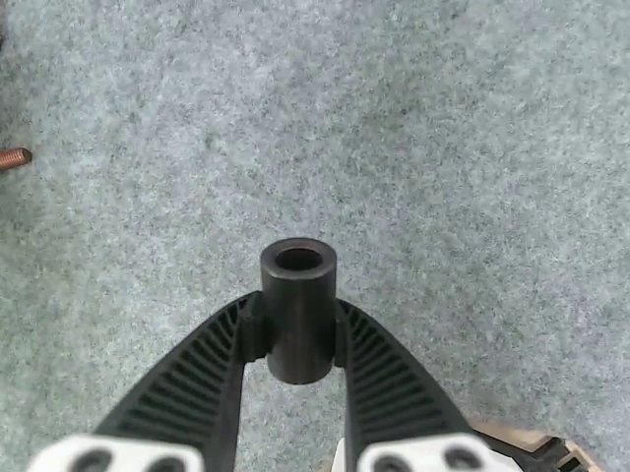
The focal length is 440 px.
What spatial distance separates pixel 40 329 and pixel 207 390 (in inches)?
8.86

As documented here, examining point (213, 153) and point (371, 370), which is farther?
point (213, 153)

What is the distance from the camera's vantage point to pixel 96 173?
0.860ft

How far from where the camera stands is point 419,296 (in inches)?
9.08

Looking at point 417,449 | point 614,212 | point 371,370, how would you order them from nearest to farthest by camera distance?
point 417,449, point 371,370, point 614,212

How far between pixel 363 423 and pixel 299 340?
3.8 centimetres

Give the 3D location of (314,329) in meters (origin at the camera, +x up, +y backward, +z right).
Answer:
(-0.025, -0.120, -0.003)

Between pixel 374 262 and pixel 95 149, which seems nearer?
pixel 374 262

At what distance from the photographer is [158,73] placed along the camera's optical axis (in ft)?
0.85

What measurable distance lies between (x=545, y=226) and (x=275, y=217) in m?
0.14

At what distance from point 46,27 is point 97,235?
0.13 m

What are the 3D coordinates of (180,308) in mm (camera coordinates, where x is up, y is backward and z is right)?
(-41, -251, -81)

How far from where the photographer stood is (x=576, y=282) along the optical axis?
21.8cm

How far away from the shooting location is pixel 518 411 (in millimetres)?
220

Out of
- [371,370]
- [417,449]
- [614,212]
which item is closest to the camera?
[417,449]

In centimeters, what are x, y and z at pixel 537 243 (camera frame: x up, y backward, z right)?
(-0.3, -22.2, 10.6)

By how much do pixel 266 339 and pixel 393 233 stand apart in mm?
125

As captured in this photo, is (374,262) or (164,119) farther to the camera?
(164,119)

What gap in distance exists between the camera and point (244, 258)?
246 mm

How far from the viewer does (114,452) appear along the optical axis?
0.238 feet

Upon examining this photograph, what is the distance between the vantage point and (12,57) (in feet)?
0.90

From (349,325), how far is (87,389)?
210 millimetres

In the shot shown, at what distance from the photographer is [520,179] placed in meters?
0.23
